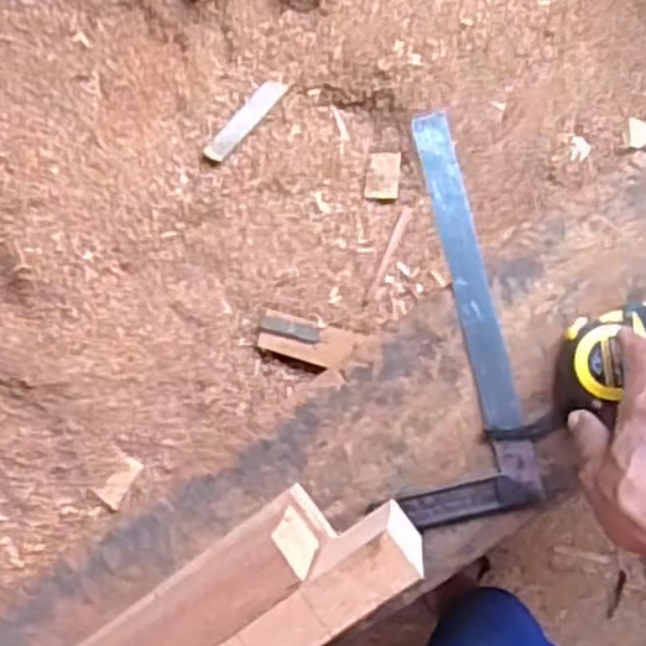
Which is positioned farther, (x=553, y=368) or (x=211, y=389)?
(x=211, y=389)

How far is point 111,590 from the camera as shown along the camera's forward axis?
718mm

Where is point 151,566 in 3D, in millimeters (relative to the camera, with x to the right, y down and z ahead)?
(-136, 193, 697)

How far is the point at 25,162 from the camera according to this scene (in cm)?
85.4

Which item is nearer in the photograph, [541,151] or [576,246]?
[576,246]

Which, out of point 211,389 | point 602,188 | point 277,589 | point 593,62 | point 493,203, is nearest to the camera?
point 277,589

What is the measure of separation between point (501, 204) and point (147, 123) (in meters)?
0.378

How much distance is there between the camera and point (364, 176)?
923 millimetres

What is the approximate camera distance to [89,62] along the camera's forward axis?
35.80 inches

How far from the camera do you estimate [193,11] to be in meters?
0.941

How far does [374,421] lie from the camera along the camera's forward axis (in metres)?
0.683

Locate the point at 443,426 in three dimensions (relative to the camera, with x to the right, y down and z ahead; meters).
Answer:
(0.093, 0.080, 0.677)

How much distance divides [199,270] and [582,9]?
0.552 meters

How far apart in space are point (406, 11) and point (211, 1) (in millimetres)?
207

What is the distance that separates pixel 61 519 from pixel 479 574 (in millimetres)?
634

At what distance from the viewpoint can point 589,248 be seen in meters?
0.661

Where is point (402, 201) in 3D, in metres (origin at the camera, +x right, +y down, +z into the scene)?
(0.083, -0.128, 0.915)

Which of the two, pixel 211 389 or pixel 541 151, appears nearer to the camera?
pixel 211 389

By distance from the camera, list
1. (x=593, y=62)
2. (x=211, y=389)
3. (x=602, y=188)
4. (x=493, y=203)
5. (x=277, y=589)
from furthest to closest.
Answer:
(x=593, y=62) > (x=493, y=203) > (x=211, y=389) > (x=602, y=188) > (x=277, y=589)

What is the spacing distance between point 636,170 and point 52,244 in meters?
0.532

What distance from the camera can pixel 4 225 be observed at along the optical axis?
84.4 cm

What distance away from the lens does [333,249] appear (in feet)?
2.902

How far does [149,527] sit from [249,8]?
56.7cm
